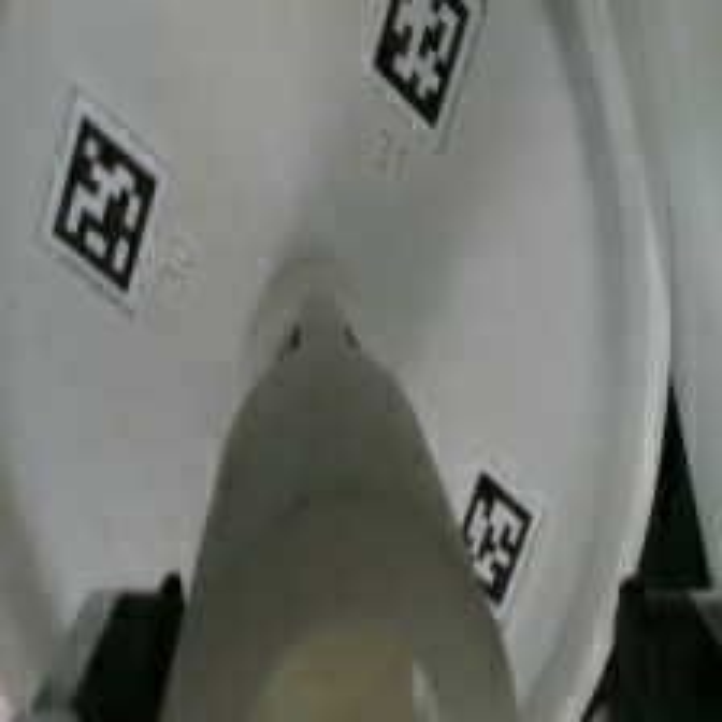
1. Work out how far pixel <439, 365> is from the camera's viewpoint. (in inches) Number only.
6.0
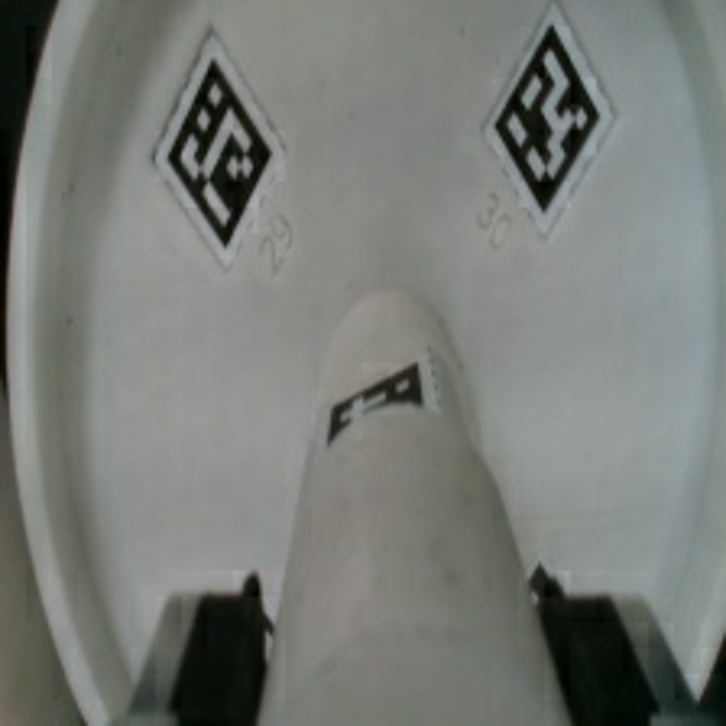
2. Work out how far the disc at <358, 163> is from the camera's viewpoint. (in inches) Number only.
5.5
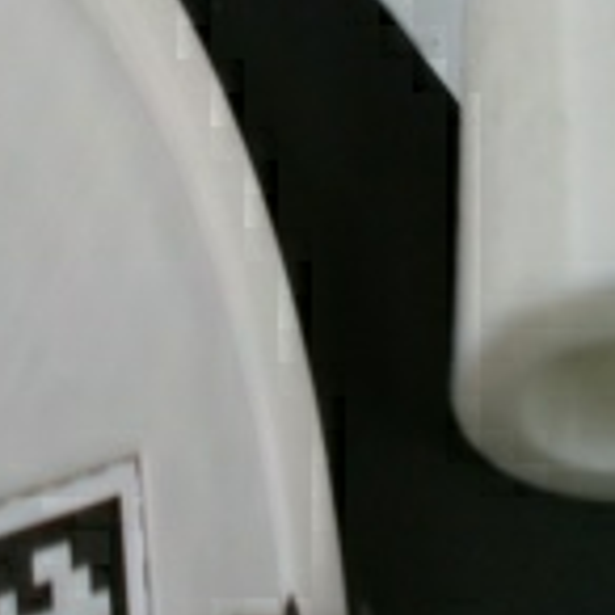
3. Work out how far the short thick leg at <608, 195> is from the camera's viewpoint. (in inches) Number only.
3.1
